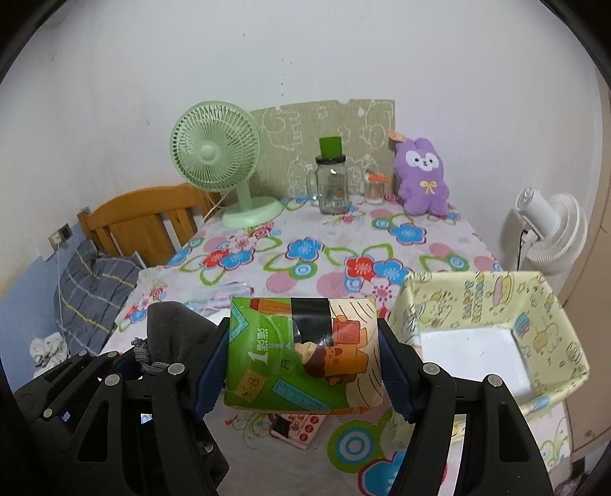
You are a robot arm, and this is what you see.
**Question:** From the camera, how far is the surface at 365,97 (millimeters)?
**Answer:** 499

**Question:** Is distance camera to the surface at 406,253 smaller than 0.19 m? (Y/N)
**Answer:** N

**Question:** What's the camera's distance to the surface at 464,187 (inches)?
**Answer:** 22.9

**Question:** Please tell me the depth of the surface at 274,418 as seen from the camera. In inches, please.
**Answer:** 8.1

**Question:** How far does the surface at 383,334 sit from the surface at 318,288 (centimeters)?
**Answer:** 26.6

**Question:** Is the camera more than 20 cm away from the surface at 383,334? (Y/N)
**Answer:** N

